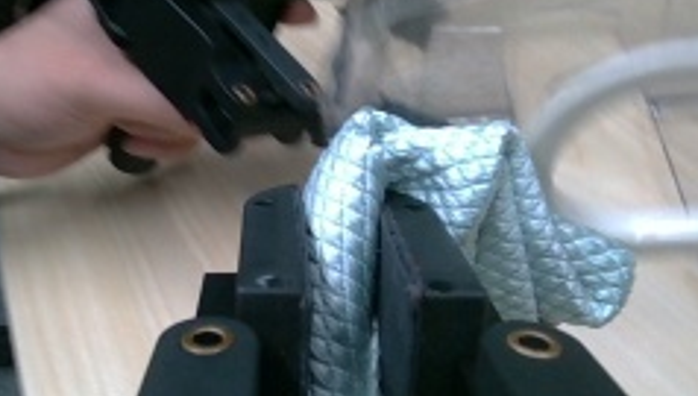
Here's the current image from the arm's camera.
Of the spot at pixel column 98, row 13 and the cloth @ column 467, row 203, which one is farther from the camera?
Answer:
spot at pixel column 98, row 13
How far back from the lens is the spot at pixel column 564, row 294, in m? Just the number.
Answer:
0.120
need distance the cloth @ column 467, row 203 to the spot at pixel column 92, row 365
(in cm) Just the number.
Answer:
18.2
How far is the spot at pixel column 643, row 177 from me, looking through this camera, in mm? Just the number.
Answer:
267
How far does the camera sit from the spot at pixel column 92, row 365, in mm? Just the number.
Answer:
228
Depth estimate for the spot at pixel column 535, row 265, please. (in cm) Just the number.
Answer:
11.9
